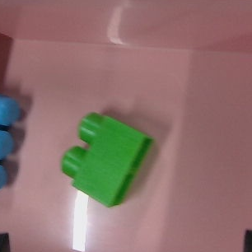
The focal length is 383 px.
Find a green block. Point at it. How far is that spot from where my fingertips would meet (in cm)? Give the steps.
Where the fingertips would meet: at (124, 240), depth: about 16.0 cm
Green block: at (106, 157), depth: about 30.2 cm
Forward = object depth - fingertip depth = 30.2 - 16.0 = 14.2 cm
Right of the fingertips: about -0.4 cm
Down from the fingertips: about -1.4 cm
Straight-line distance = sqrt(forward^2 + right^2 + down^2) = sqrt(14.2^2 + (-0.4)^2 + (-1.4)^2) = 14.3 cm
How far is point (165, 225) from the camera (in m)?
0.311
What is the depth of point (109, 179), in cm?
29.8
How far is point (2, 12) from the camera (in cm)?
32.2
